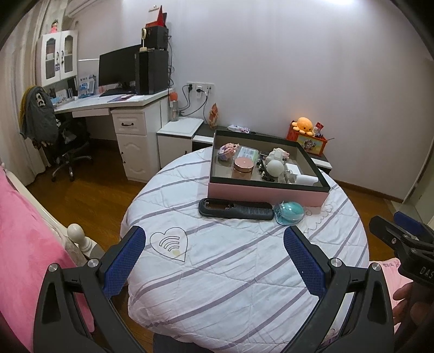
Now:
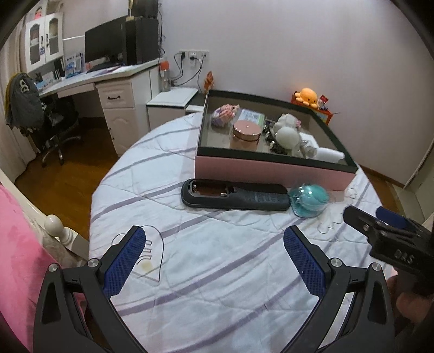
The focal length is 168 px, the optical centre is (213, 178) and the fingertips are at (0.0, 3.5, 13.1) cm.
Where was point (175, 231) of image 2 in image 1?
[195, 231]
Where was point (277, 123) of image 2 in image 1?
[268, 157]
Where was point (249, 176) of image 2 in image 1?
[244, 196]
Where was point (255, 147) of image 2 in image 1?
[249, 176]
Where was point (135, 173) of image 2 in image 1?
[163, 193]
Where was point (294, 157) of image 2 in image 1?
[278, 183]
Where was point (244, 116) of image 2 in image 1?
[242, 152]
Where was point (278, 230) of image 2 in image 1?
[264, 233]
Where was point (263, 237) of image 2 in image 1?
[253, 236]
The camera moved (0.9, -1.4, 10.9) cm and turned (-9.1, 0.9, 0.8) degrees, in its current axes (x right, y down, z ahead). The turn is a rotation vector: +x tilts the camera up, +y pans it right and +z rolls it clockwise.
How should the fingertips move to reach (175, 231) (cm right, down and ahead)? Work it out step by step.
In image 1: (195, 231)
Lens distortion: small
Corrected for the turn = (195, 231) rotated by (9.1, -0.9, -0.8) degrees = (194, 203)
Shift in y = 203 - 231 = -28 px
Pixels from centre = 203 - 178 = 25 px
Depth = (focal length * move down - pixels from centre * move ahead) / shift = (168 * (-1.4) - 25 * 10.9) / (-28) = (-235.2 - 272.5) / (-28) = -507.7 / (-28) = 18.1 cm
Right of the camera ≈ -4.3 cm
Down from the camera ≈ 5.9 cm
From the fingertips = (right, down, depth) - fingertips = (-4.3, 5.9, 18.1) - (0.0, 3.5, 13.1) = (-4.3, 2.4, 5.0) cm
Between the fingers? no
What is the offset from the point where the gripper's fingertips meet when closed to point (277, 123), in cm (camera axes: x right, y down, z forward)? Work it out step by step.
In image 1: (268, 157)
Lens distortion: too large to triangulate
Estimated depth ≈ 31.1 cm
Right of the camera ≈ 13.1 cm
Down from the camera ≈ -11.2 cm
From the fingertips = (right, down, depth) - fingertips = (13.1, -11.2, 31.1) - (0.0, 3.5, 13.1) = (13.1, -14.7, 18.0) cm
Between the fingers? no
